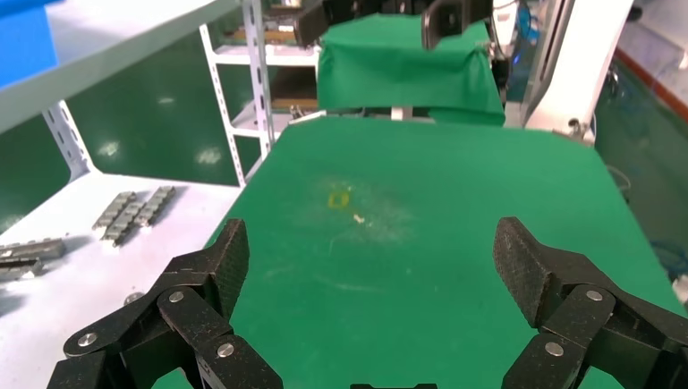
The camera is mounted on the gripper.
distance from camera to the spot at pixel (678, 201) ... 2150 mm
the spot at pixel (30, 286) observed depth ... 618 mm
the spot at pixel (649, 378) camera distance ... 96 mm
